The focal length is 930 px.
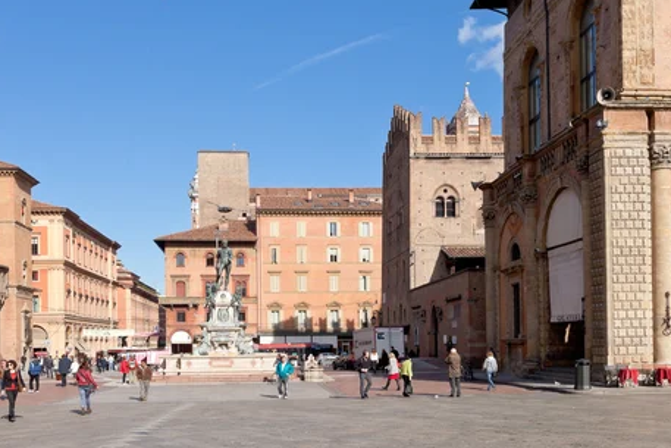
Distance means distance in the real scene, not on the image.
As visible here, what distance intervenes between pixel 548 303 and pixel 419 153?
34120 millimetres

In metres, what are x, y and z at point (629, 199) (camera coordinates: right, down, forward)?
(9.29, -0.79, 29.49)

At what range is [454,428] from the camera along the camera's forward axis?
1853 centimetres

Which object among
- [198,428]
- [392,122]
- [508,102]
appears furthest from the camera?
[392,122]

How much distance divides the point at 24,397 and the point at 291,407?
1375 centimetres

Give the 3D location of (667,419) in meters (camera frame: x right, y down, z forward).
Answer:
(6.86, 4.04, 19.26)

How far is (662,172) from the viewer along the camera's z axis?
96.4ft

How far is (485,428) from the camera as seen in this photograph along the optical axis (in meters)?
18.3

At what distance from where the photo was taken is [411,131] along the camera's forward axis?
68768 mm

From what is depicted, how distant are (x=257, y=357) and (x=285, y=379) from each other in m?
13.8

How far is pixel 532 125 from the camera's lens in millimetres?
40492

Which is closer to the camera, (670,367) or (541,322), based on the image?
(670,367)

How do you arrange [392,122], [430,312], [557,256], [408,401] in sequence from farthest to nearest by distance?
[392,122]
[430,312]
[557,256]
[408,401]

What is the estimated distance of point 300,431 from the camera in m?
18.3

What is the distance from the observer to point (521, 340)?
3862cm

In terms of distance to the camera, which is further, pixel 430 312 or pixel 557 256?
pixel 430 312

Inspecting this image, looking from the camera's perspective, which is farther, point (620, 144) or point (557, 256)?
point (557, 256)

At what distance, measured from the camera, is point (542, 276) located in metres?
36.3

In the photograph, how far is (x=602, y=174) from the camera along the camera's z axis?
2960cm

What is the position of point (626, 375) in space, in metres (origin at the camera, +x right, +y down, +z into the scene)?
(8.96, 4.66, 28.70)

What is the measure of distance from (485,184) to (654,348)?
15.2 metres

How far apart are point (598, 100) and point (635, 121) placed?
135cm

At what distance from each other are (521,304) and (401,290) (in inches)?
1347
